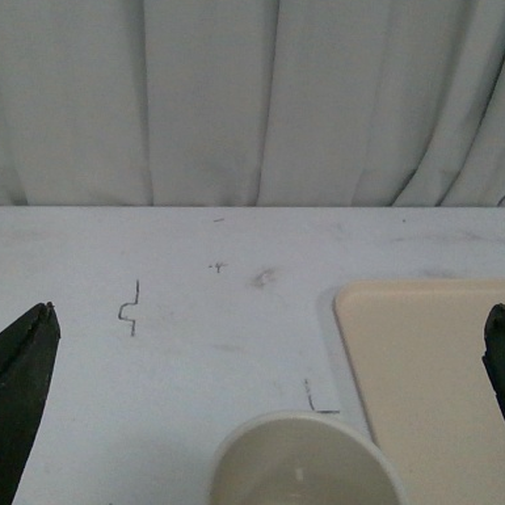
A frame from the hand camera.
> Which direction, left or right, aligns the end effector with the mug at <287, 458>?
right
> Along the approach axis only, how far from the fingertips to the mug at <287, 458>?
around 4.0 inches
